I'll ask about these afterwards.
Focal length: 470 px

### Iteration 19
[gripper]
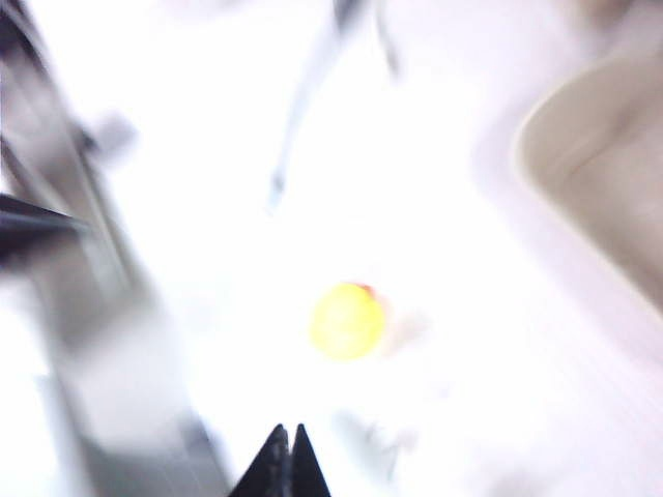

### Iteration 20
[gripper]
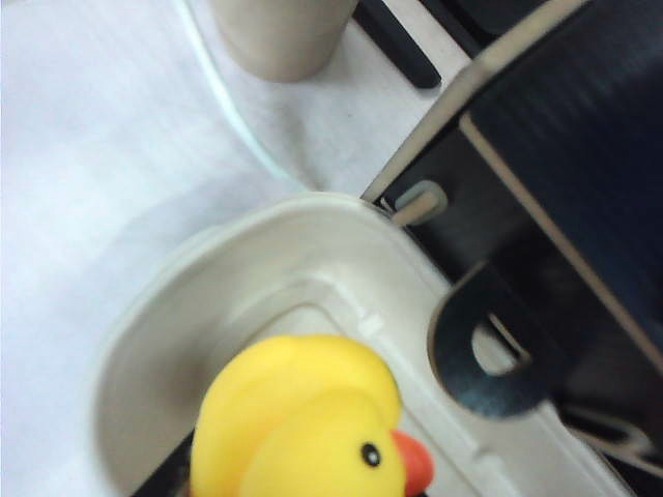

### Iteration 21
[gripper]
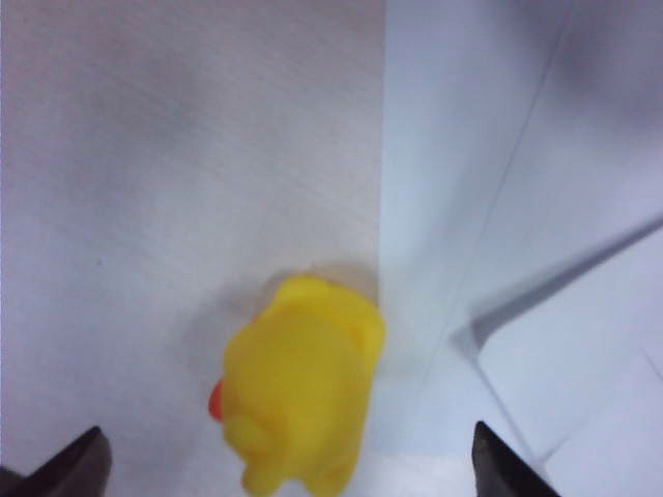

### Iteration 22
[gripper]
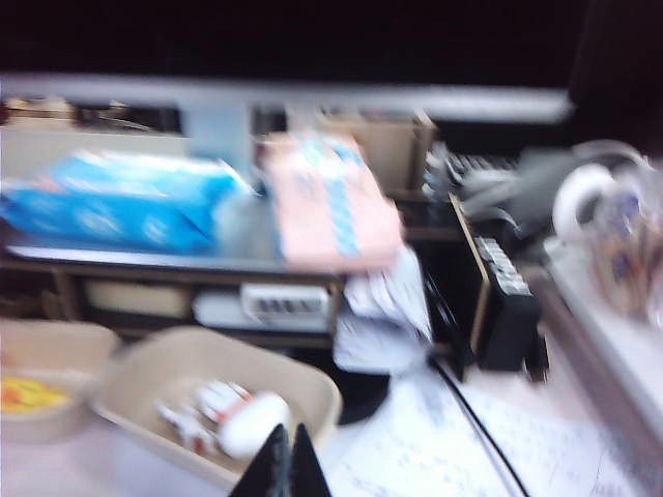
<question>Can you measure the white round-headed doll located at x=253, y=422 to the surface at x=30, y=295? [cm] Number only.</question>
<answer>24.1</answer>
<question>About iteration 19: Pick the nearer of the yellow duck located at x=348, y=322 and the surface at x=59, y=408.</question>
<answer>yellow duck located at x=348, y=322</answer>
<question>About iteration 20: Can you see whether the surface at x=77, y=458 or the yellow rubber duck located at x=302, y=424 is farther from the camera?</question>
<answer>surface at x=77, y=458</answer>
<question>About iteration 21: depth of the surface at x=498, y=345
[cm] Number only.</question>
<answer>14.1</answer>
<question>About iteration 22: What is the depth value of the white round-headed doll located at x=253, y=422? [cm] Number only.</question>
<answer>35.7</answer>
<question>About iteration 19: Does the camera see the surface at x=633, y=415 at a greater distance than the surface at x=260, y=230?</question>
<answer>No</answer>
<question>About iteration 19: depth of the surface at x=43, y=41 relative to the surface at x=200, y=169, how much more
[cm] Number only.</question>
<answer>14.9</answer>
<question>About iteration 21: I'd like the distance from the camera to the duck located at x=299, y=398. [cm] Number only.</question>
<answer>9.8</answer>
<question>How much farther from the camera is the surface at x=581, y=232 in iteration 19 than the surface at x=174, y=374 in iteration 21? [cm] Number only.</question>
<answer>13.2</answer>
